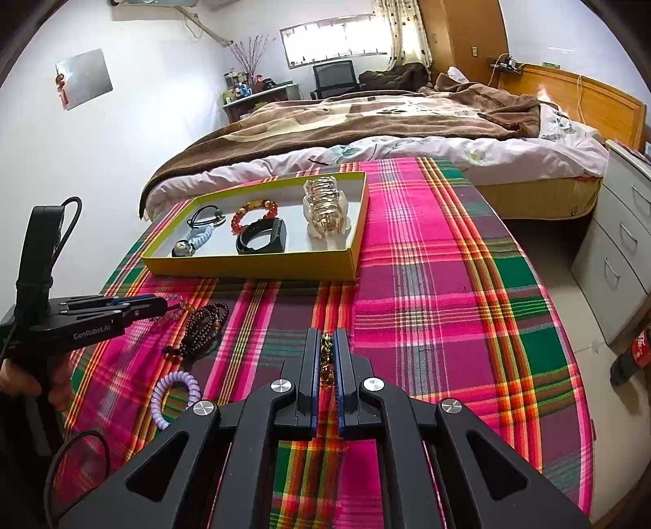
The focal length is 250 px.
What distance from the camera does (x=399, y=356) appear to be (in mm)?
153

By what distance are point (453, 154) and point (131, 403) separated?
0.777m

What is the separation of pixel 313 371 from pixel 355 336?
9.2 cm

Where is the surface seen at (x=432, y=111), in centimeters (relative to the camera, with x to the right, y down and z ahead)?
(51.5, -76.8, 92.6)

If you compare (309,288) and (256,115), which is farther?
(256,115)

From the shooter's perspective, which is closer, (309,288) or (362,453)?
(362,453)

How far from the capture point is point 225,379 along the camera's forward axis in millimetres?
164

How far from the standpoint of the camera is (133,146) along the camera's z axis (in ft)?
3.693

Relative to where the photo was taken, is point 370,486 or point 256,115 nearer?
point 370,486

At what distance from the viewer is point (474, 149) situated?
1.784ft

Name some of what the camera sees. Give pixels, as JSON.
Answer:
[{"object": "gold chain", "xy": [326, 358]}, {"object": "purple coil hair tie", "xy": [175, 391]}, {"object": "bed", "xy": [368, 126]}]

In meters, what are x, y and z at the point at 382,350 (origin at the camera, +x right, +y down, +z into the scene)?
(0.039, 0.052, 0.159)

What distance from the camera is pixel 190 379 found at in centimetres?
16.0

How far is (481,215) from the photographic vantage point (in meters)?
0.236

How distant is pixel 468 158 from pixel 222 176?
715mm

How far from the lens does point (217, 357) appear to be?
18.0 centimetres

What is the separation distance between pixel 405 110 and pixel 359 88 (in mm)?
1565

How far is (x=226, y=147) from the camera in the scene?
2.767 ft
